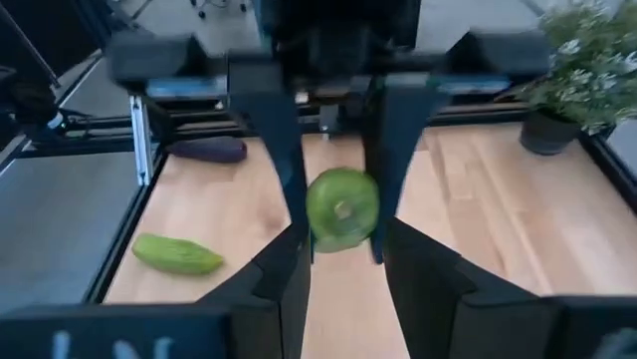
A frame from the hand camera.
I'd like the distance from the camera to the point at (386,65). I need it in mm. 150
I'd like the distance from the camera to the point at (263,229). I need it in mm. 475
I'd like the distance from the camera to the point at (111,269). I need it in mm. 453
I'd like the distance from the camera to the point at (147,46). I need it in mm. 130
I'd like the distance from the camera to the point at (366,258). I need it in mm. 426
